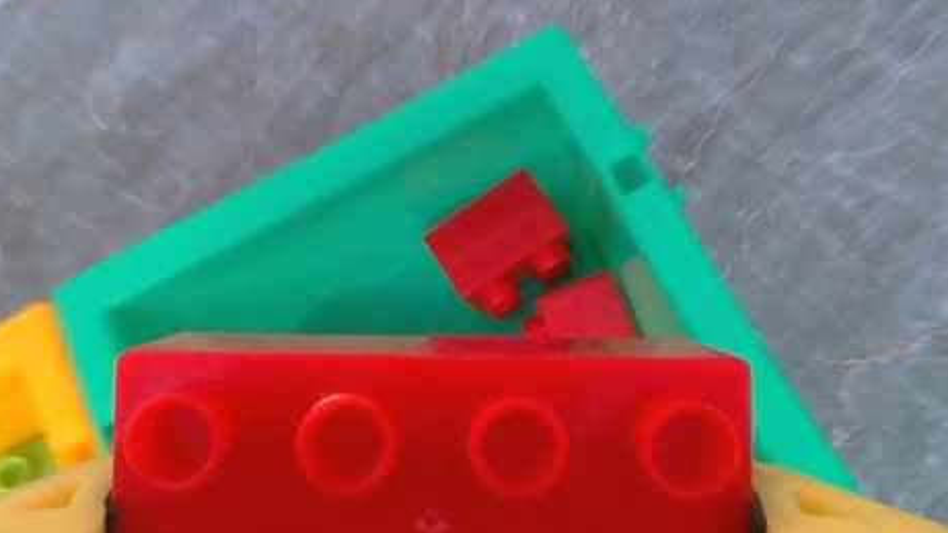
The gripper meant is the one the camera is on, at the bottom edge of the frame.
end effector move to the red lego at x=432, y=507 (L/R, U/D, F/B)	Left by 0 cm, up by 2 cm and back by 2 cm
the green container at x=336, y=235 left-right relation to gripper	Left
